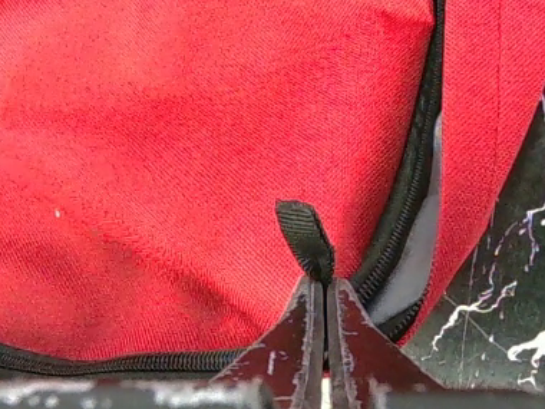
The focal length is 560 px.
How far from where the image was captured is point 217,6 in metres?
0.211

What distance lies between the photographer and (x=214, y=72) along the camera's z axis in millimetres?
211

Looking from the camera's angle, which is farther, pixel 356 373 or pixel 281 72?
pixel 281 72

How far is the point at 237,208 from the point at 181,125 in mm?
42

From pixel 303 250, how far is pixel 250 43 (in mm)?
104

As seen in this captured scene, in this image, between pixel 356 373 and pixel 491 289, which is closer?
pixel 356 373

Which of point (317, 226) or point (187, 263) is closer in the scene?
point (317, 226)

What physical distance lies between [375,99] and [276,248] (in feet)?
0.192

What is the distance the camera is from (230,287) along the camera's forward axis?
18.7cm

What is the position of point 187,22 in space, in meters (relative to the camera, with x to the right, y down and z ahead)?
(-0.031, -0.068, 0.215)

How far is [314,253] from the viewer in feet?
0.422

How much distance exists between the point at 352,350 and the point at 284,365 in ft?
0.039

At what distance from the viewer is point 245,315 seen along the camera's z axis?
0.184 m

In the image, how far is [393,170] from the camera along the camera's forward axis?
0.178m

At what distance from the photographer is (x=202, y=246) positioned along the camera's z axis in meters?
0.196

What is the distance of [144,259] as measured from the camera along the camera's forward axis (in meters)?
0.209

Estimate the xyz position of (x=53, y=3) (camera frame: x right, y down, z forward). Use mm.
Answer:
(-87, -80, 236)

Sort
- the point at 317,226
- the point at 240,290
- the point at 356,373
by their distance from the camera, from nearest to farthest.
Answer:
the point at 356,373 → the point at 317,226 → the point at 240,290

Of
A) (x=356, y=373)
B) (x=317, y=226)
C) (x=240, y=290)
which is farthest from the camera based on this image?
(x=240, y=290)

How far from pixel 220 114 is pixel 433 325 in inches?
4.69

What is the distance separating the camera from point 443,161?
146 millimetres

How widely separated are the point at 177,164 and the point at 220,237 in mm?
35

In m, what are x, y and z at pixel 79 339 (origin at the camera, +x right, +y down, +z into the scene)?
(-0.070, 0.050, 0.213)
